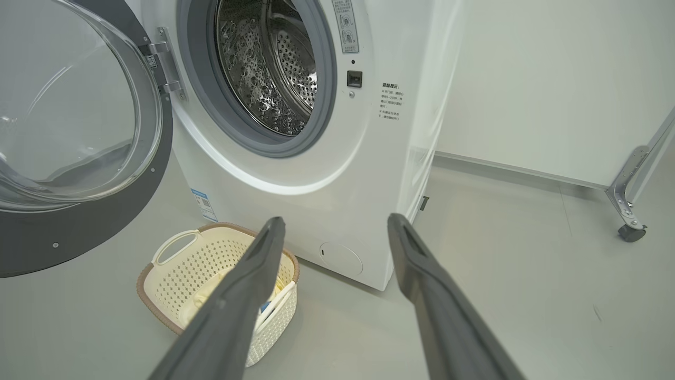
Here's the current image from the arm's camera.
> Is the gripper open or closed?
It is open.
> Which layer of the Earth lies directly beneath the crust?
The mantle
> From the camera's point of view, is the spot at pixel (359,173) or the spot at pixel (401,353) farther away?
spot at pixel (401,353)
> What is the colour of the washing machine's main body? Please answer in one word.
White
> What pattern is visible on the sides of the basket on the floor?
The sides of the basket are covered with rows of small holes.
> Could you work out the distance between the spot at pixel (359,173) and the spot located at (203,202)? (Unit: millimetres)
519
> depth of the spot located at (203,202)
(Unit: millimetres)
739
